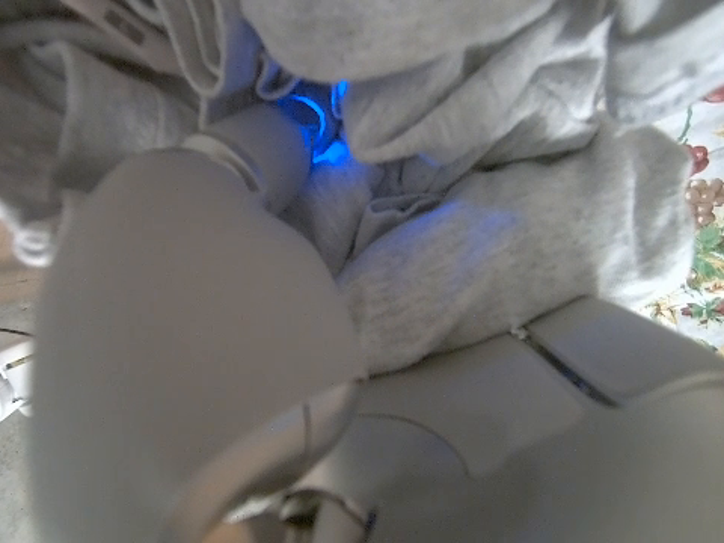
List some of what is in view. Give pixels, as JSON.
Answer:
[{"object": "grey fabric", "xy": [498, 196]}]

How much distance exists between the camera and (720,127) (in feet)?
1.493

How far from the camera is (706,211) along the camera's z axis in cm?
47.9

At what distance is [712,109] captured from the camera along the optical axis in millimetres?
455

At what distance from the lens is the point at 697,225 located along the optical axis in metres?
0.487

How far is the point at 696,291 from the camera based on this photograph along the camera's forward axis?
0.498 metres

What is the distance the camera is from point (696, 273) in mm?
496

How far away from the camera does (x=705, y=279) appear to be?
491 millimetres
